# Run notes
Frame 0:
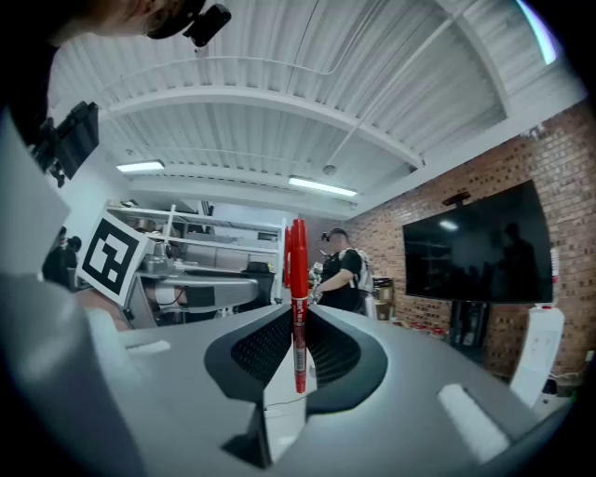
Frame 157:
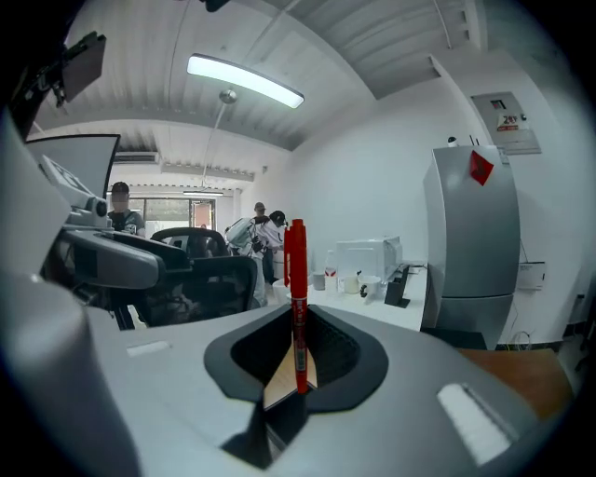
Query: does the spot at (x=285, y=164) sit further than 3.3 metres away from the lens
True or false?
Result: False
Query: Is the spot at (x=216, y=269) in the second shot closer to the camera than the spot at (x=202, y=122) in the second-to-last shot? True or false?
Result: True
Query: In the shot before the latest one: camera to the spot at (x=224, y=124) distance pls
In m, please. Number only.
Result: 1.51
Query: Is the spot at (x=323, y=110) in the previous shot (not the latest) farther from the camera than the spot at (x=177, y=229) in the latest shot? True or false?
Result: True
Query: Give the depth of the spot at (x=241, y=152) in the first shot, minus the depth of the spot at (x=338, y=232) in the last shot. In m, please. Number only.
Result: 0.43
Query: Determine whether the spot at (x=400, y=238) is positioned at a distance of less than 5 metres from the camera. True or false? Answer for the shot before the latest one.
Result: True
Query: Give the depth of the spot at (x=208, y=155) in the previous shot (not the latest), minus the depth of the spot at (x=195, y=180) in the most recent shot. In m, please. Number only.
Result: -1.45
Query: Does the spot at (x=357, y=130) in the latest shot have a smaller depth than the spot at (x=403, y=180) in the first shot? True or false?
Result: True
